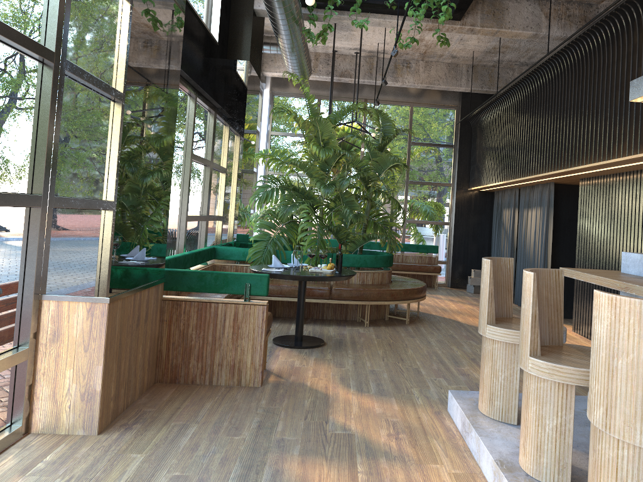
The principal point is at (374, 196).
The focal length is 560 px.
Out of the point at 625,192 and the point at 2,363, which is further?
the point at 625,192

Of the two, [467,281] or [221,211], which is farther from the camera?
[467,281]

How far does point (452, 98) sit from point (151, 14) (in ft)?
28.6

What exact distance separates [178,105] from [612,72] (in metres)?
4.47

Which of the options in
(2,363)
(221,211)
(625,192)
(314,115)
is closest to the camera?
(2,363)

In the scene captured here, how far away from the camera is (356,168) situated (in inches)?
319

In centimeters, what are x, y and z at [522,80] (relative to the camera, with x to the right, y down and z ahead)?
(217, -171, 821)

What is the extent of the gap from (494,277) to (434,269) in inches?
286

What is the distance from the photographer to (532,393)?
8.83 feet

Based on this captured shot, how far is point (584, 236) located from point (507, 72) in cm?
480

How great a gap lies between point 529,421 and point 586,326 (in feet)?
15.5

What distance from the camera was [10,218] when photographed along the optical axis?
9.65 feet

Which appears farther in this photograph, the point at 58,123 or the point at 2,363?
the point at 58,123

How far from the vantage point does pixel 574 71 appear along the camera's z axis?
260 inches

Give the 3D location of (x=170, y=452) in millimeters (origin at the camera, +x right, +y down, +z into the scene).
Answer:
(-1100, 1382, 3010)

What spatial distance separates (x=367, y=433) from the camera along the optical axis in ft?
11.3

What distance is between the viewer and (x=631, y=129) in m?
5.26

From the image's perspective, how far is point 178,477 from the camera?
2.73 m

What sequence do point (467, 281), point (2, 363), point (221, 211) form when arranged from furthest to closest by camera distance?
point (467, 281), point (221, 211), point (2, 363)

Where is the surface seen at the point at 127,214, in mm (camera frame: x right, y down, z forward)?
(-1507, 113, 3403)

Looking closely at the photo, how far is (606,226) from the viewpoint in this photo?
21.8 ft

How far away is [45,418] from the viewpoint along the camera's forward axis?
3148 millimetres

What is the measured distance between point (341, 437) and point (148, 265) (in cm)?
174
